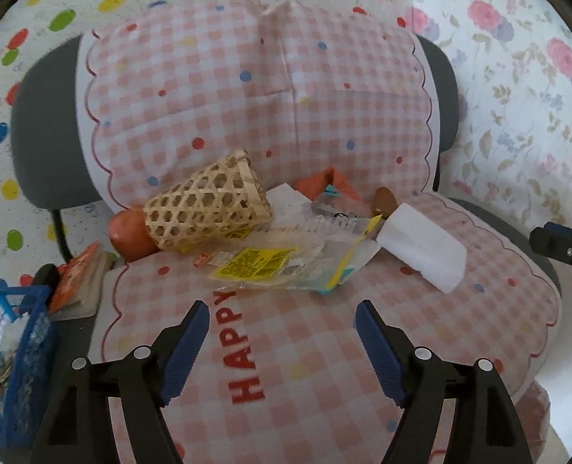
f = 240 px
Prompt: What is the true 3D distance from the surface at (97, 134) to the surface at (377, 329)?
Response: 34.3 cm

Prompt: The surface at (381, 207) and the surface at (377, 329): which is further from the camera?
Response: the surface at (381, 207)

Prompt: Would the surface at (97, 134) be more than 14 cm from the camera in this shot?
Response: yes

